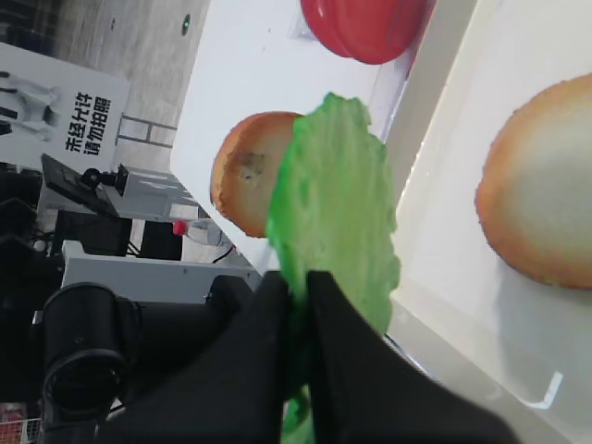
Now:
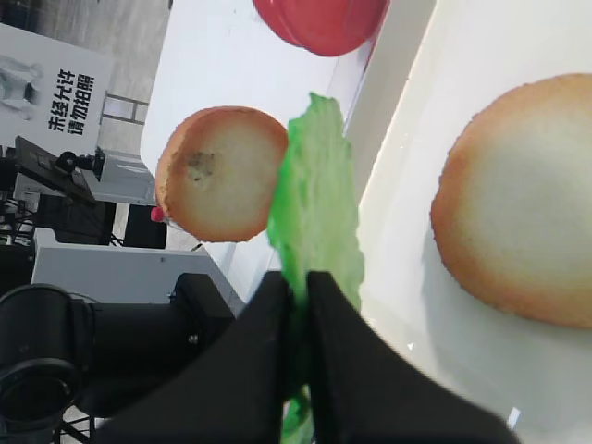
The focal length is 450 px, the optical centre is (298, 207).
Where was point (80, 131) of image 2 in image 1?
[97, 152]
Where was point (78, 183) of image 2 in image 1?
[101, 198]
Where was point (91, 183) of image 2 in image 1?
[113, 199]
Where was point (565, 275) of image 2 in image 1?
out of view
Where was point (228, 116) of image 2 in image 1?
[278, 119]
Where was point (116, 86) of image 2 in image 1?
[129, 108]
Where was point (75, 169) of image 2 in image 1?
[98, 186]
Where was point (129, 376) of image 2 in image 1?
[172, 371]
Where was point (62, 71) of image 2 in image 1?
[80, 94]
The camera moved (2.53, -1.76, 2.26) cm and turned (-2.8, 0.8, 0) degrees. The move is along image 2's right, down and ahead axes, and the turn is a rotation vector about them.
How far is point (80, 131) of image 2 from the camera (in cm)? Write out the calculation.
In image 1: (97, 152)
Lens distortion: small
Corrected for the turn = (97, 152) rotated by (2.8, -0.8, 0) degrees = (88, 129)
Parallax in x = 88 - 80 = 8 px, too small to triangulate
Depth by eye ≈ 265.7 cm
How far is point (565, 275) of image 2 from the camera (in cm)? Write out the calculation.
In image 1: out of view, so can't triangulate
Depth by eye ≈ 16.2 cm
